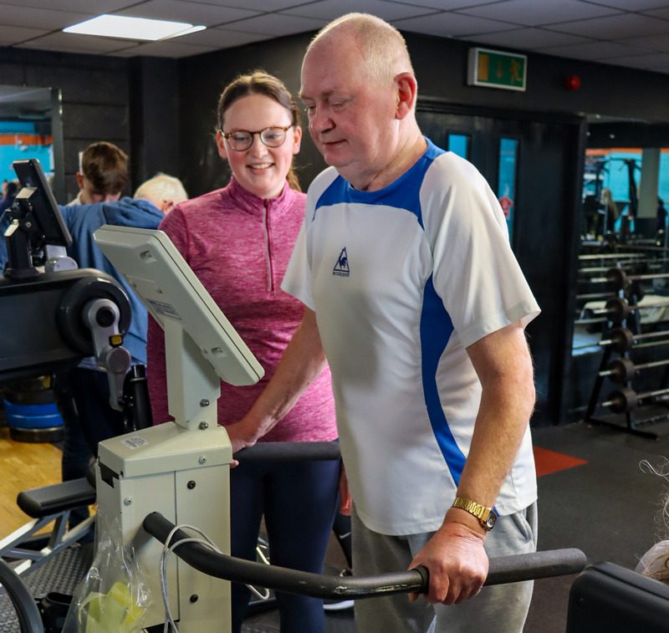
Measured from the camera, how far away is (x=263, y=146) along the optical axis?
2.04 meters

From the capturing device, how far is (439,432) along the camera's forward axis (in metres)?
1.48

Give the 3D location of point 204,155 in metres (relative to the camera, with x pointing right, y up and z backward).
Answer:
(-0.89, 1.09, -5.80)

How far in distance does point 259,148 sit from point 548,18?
291 cm

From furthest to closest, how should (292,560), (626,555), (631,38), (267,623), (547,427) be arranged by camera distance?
(547,427) > (631,38) > (626,555) > (267,623) > (292,560)

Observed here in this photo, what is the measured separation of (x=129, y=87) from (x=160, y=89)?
0.24 m

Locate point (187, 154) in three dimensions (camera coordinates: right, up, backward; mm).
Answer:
(-1035, 1144, -6008)

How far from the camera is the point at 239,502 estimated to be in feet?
6.47

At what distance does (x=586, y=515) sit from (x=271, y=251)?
2.83 m

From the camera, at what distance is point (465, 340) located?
1.35 m

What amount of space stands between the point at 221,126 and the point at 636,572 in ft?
4.66

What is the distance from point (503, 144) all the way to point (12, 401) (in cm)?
349

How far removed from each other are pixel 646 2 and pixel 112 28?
2.90 metres

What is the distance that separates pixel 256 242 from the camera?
6.84 ft

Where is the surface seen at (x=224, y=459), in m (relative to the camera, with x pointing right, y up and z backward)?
(-0.18, -0.23, -1.36)

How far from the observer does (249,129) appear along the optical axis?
6.68ft

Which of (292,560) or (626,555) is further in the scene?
(626,555)

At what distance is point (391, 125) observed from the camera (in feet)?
4.76

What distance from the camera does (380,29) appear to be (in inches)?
56.4

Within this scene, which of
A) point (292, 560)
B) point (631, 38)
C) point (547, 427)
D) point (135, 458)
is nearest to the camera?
point (135, 458)

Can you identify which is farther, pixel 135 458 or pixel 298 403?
pixel 298 403

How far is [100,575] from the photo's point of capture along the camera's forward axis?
133 centimetres

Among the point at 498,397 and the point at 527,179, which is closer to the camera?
the point at 498,397
